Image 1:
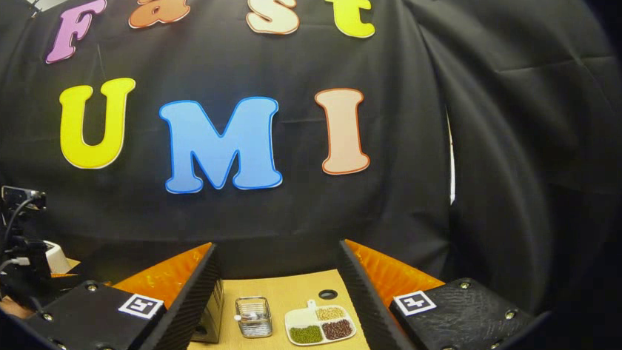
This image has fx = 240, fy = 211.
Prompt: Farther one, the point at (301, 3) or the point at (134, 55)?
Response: the point at (301, 3)

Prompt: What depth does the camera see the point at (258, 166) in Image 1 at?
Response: 666 millimetres

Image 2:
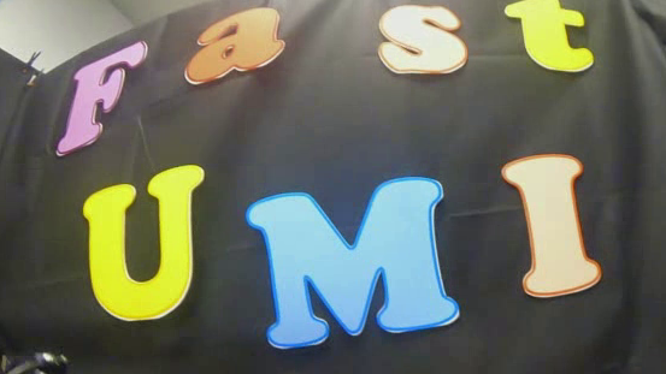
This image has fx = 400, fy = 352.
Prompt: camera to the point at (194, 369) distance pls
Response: 628 millimetres

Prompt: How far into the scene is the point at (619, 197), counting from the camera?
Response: 608 millimetres

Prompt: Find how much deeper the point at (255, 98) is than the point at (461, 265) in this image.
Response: 143 millimetres

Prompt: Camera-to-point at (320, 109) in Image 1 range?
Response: 701 millimetres

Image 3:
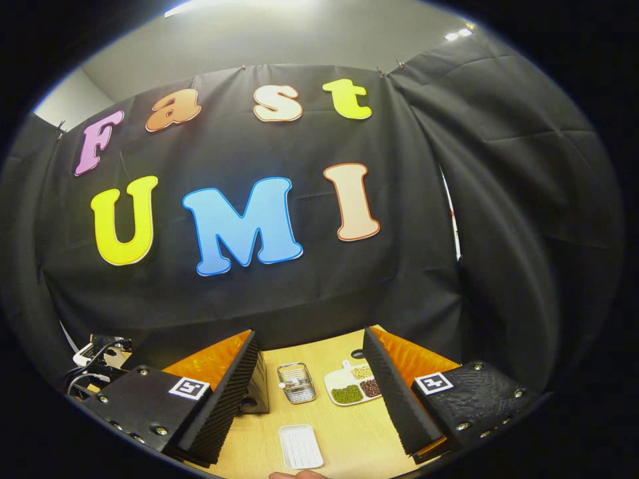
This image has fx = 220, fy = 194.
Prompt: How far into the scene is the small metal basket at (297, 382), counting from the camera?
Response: 415 millimetres

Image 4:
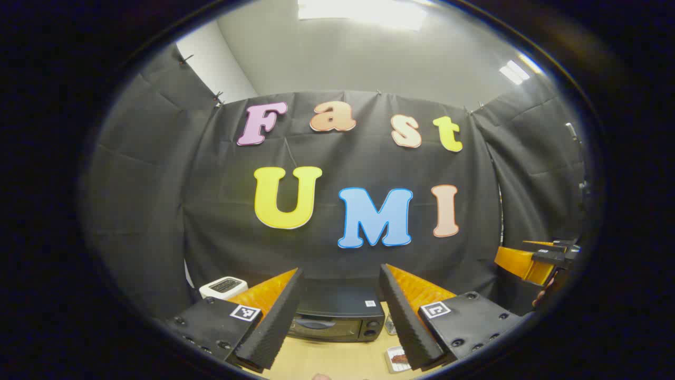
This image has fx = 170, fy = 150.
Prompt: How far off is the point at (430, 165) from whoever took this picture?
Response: 829 millimetres

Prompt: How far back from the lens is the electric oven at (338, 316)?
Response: 361 millimetres

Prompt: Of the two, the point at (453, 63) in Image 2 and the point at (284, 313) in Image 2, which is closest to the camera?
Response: the point at (284, 313) in Image 2

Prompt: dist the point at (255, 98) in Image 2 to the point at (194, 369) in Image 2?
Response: 597 millimetres

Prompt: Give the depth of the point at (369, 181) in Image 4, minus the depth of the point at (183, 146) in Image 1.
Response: 223 millimetres

